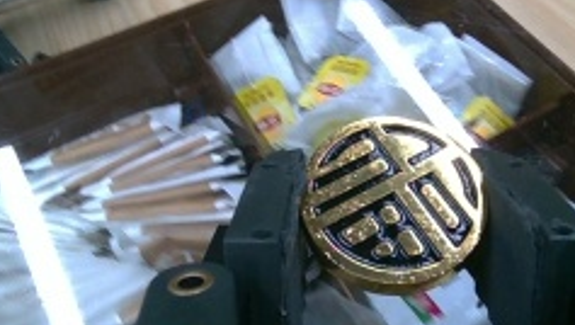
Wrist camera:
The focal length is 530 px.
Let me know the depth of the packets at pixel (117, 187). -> 22.5 centimeters.
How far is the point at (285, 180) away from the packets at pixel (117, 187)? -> 15.3 centimeters.
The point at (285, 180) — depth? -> 8.9 centimeters.
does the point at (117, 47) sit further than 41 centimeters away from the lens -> No.
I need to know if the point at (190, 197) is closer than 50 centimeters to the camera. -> Yes.
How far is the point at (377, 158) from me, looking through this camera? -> 9.6 centimeters.
